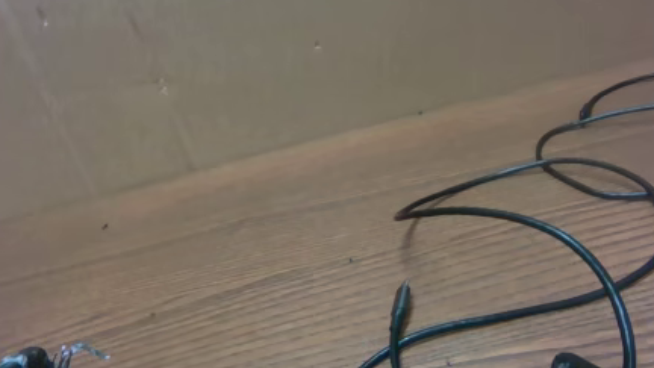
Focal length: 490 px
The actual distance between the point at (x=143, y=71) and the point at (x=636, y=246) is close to 52.7 cm.
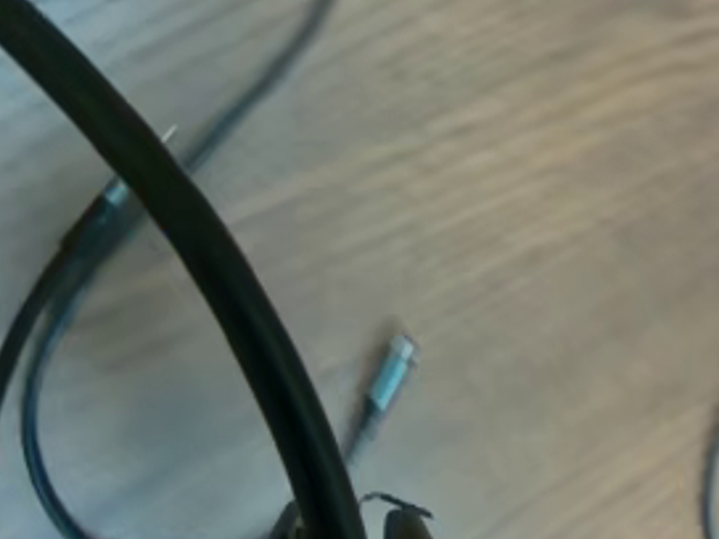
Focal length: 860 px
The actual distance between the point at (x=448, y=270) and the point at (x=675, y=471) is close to 15.8 cm.
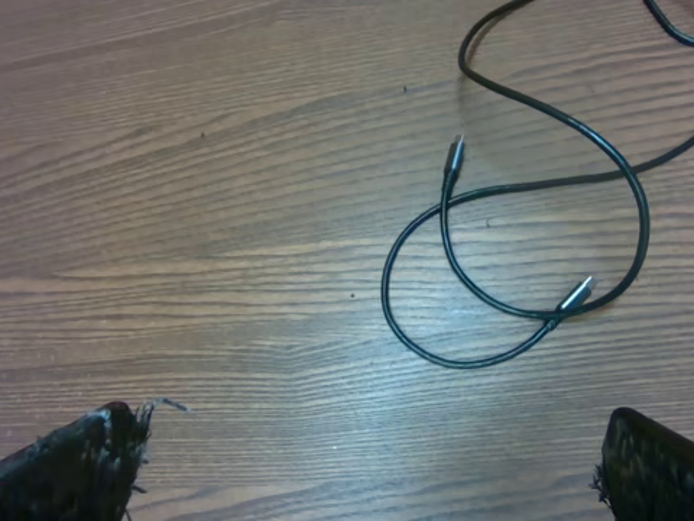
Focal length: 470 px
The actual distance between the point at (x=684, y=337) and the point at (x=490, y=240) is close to 13.4 cm.
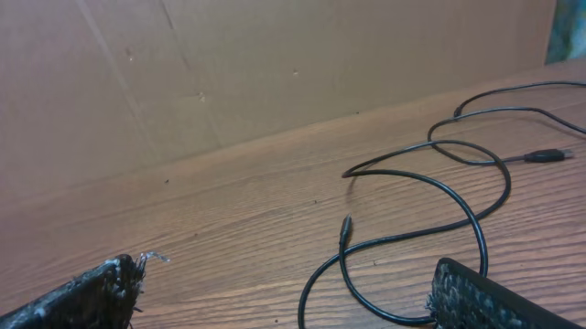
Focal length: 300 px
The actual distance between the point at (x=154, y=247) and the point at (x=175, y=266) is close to 6.5 cm.
